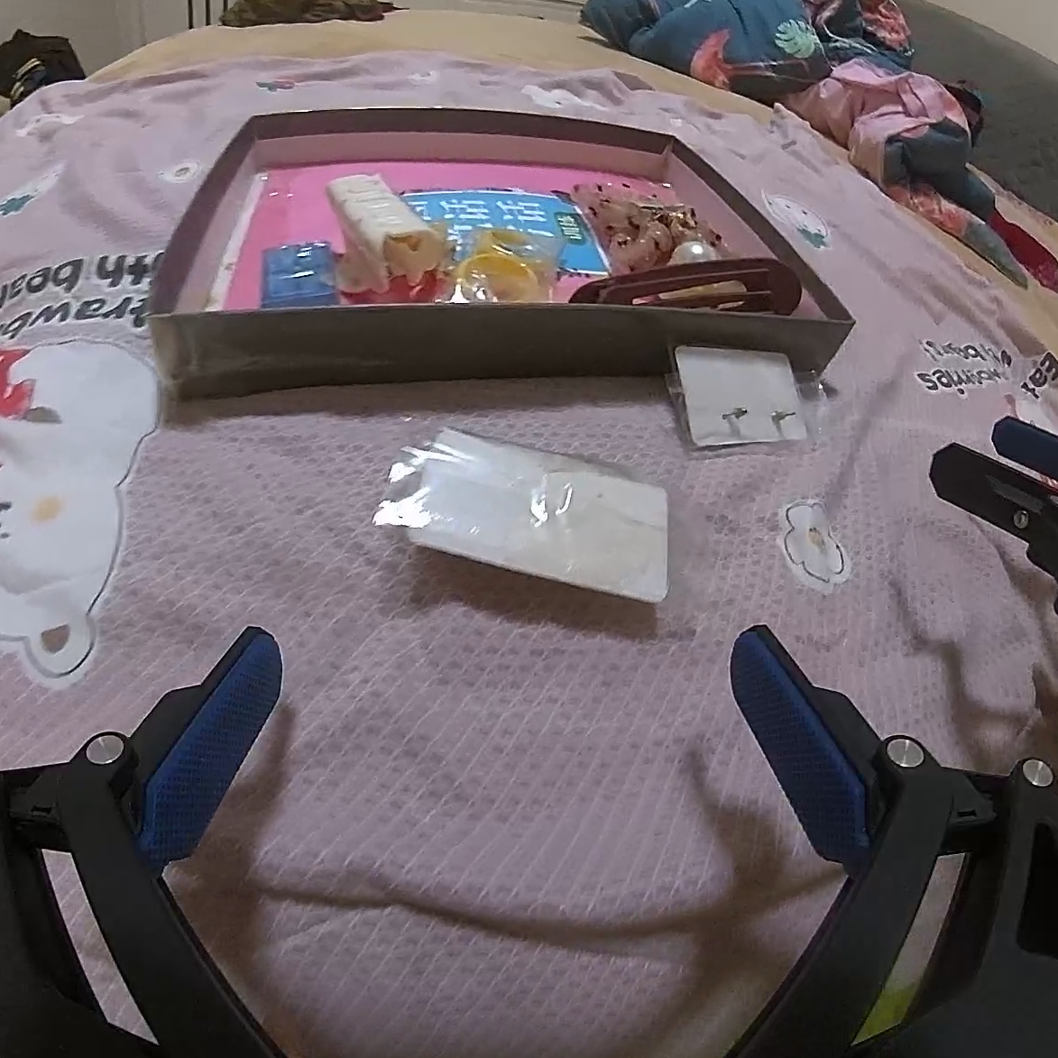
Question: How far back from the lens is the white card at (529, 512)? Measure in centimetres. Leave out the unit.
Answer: 14.4

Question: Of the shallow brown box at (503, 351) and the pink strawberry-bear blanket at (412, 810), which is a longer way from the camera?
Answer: shallow brown box

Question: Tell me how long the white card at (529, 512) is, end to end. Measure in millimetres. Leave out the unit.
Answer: 79

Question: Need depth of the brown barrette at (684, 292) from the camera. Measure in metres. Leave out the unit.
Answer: 0.223

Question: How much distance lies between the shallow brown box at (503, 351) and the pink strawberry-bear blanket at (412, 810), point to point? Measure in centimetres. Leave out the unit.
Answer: 15.0

